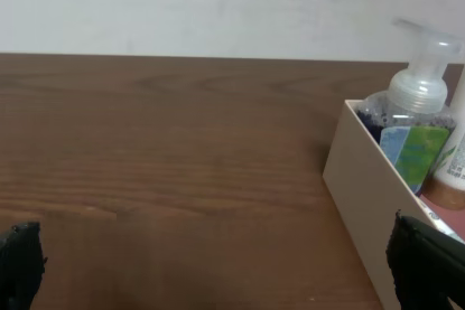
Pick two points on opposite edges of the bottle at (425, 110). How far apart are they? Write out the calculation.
True span: about 6.3 cm
Edges: (383, 91), (455, 124)
Apparent span = sqrt((455 - 383)^2 + (124 - 91)^2) = 79 px
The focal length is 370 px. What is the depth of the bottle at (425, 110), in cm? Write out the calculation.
Distance = focal length * true span / apparent span = 370 * 6.3 / 79 = 29.5 cm
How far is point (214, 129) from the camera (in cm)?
43.7
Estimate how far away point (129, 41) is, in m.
0.597
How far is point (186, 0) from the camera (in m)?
0.570
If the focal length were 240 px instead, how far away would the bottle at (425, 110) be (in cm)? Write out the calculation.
Distance = focal length * true span / apparent span = 240 * 6.3 / 79 = 19.1 cm
